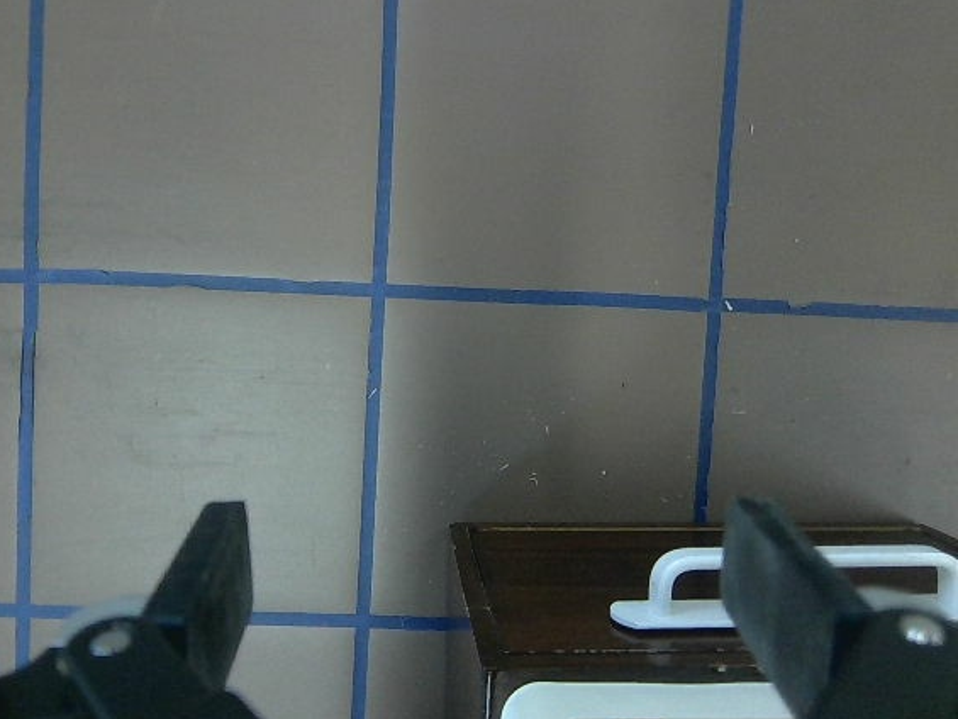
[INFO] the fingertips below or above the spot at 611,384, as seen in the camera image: below
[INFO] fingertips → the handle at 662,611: 28.2 cm
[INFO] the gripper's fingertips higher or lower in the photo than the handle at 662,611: higher
